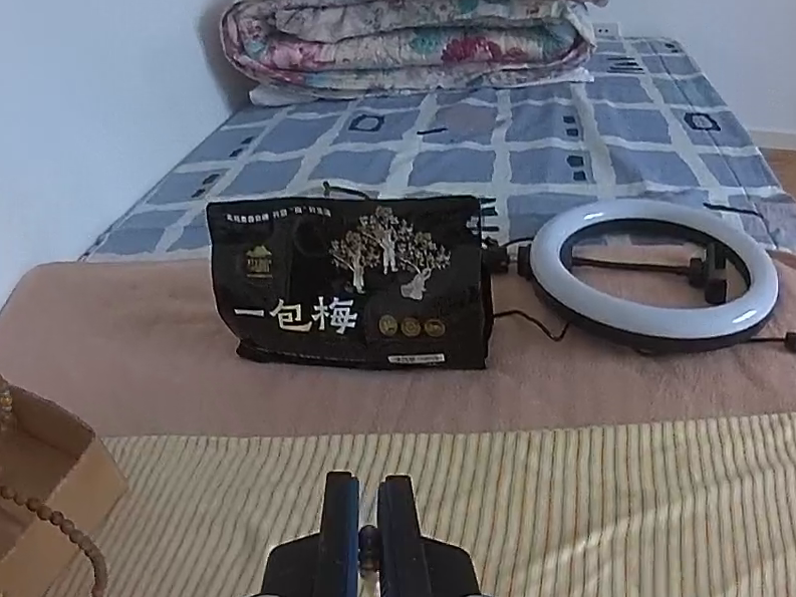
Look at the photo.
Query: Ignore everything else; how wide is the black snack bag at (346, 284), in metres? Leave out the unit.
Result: 0.142
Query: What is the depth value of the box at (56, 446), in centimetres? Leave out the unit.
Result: 50.1
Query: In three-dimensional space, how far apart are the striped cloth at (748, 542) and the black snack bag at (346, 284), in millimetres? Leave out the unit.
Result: 362
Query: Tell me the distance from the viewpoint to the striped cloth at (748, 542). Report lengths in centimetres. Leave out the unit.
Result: 32.4
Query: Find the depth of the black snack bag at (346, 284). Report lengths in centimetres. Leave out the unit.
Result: 50.4
